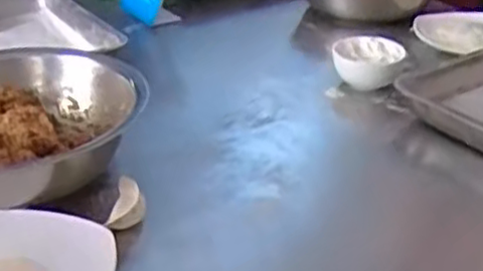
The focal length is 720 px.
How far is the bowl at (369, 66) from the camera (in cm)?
101.2
